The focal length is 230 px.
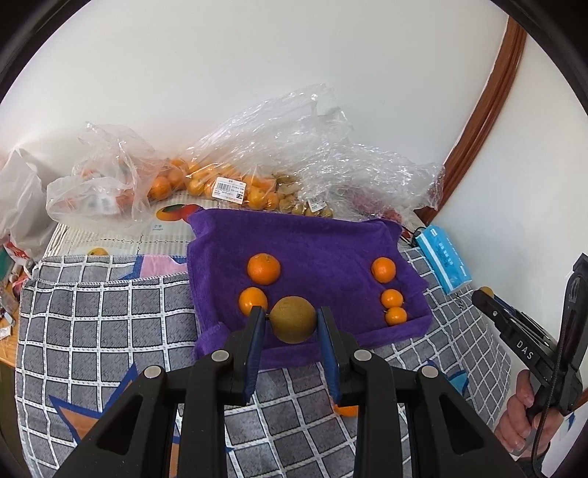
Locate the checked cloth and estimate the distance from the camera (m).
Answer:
[103,324], 0.181 m

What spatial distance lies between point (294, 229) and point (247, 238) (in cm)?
7.8

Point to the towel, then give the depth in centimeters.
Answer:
(323,243), 37.7 centimeters

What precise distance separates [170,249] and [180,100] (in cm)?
26.3

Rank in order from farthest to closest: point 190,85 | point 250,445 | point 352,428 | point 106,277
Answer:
point 190,85 > point 106,277 > point 352,428 > point 250,445

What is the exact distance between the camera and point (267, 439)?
0.165 m

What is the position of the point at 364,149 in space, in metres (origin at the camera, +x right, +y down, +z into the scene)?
(0.128, -0.179, 0.337)

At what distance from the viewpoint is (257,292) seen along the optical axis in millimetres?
242

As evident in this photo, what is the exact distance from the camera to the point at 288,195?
15.57 inches

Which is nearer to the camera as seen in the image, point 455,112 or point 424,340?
point 424,340

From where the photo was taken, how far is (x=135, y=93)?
24.6 cm

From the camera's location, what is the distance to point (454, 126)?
447 mm

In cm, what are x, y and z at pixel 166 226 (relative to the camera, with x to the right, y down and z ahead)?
(-18.1, -4.3, 29.9)

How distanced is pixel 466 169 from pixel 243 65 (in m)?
0.674

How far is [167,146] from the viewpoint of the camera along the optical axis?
348mm

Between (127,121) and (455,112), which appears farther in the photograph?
(455,112)

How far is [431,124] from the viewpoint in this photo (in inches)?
17.24

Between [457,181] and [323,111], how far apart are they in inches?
19.44

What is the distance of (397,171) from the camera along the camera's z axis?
30.4 cm
